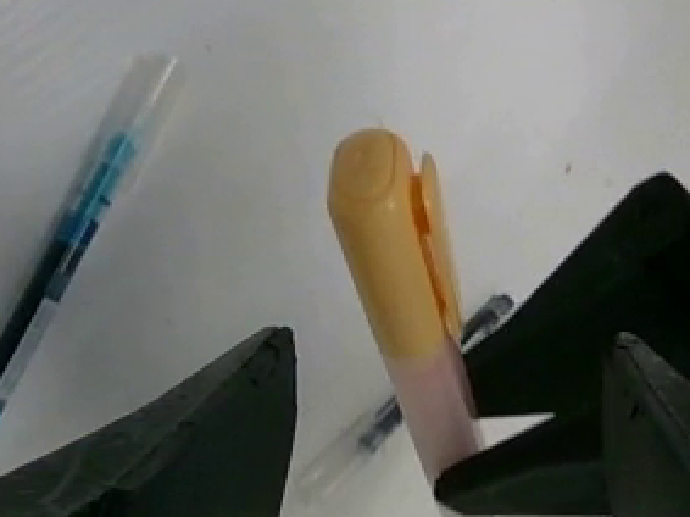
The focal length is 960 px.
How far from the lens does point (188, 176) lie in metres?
0.323

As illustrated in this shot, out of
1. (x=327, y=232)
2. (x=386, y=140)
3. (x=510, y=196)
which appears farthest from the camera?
(x=510, y=196)

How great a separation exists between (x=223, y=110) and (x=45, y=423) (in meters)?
0.113

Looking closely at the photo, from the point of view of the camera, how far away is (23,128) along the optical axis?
0.281 m

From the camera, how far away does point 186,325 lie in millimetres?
330

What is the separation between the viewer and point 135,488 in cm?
8.9

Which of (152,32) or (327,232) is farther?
(327,232)

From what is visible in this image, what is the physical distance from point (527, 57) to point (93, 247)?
243 millimetres

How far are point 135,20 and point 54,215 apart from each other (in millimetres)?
64

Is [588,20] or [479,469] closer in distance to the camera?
[479,469]

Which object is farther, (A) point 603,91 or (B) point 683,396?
(A) point 603,91

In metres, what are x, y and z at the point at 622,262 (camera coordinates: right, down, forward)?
(0.063, 0.001, 0.211)

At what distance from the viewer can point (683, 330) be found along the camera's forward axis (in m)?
0.211

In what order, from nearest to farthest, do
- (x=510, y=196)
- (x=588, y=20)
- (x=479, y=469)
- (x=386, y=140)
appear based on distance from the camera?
(x=386, y=140) < (x=479, y=469) < (x=510, y=196) < (x=588, y=20)

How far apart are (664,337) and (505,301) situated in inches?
9.56

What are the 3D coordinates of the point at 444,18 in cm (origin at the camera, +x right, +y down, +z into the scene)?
(4.3, -10.4, 40.8)

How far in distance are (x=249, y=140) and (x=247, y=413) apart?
223mm

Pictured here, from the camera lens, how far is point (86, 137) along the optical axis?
11.64 inches

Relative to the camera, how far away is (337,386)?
15.24 inches

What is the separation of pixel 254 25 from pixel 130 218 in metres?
0.080

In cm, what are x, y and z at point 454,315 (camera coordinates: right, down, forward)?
(2.3, 1.2, 19.5)

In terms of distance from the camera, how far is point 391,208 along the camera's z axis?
16.3 cm

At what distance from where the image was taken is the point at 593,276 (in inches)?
8.47
